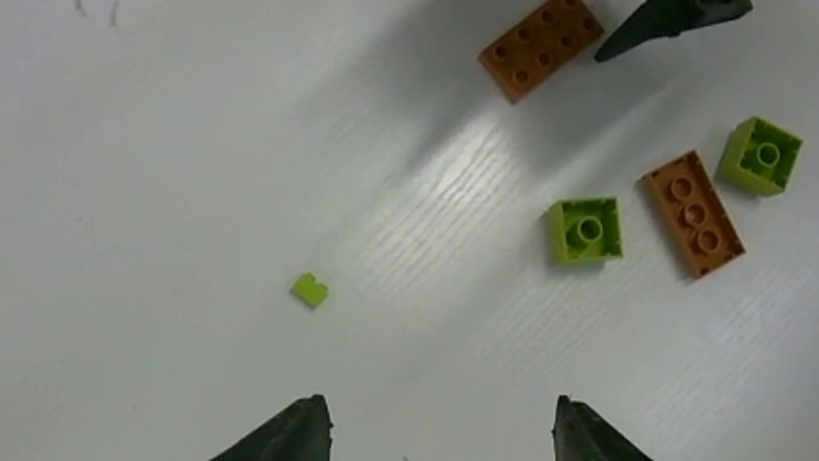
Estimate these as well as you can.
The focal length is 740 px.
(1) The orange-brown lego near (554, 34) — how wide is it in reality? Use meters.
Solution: Roughly 0.029 meters
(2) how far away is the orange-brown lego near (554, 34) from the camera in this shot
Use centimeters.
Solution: Roughly 39.0 centimeters
